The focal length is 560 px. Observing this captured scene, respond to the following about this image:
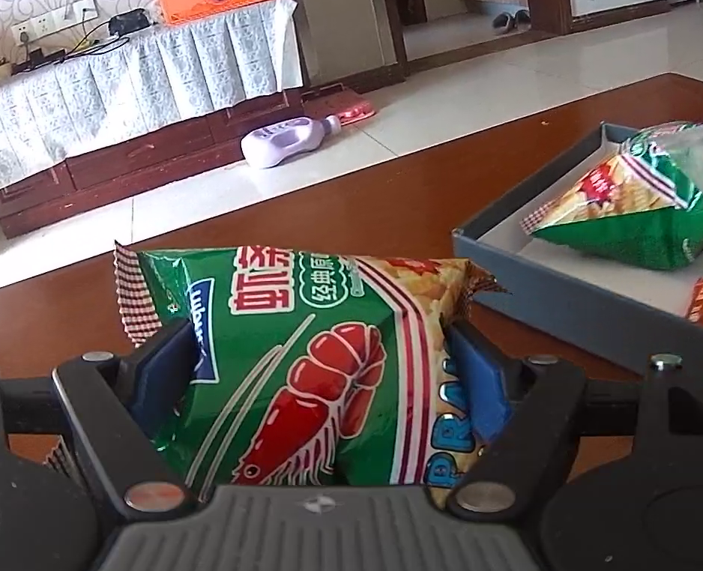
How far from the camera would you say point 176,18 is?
1.568 metres

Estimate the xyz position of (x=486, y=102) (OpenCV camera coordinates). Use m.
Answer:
(0.481, -0.633, 1.855)

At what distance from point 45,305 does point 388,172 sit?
0.298 meters

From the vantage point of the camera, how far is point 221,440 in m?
0.108

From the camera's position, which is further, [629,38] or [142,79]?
[629,38]

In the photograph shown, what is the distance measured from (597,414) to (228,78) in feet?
5.849

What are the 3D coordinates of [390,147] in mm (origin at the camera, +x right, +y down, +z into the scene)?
(121, -425, 1688)

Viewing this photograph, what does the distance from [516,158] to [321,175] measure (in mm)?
1215

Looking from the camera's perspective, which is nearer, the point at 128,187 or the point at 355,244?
the point at 355,244

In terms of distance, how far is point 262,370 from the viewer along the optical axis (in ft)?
0.373

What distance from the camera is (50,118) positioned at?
5.092 ft

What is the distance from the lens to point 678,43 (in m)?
2.069

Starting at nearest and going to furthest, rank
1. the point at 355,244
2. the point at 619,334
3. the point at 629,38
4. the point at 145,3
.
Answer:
the point at 619,334
the point at 355,244
the point at 145,3
the point at 629,38

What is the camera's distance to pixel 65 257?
149.4 centimetres

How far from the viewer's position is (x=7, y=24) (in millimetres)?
1657

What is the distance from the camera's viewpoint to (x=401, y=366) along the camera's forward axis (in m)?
0.118

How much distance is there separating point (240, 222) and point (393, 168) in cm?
13.6

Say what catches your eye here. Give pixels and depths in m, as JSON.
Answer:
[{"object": "green prawn-cracker bag", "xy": [316, 352], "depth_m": 0.116}, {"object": "brown table", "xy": [249, 217], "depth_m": 0.440}]
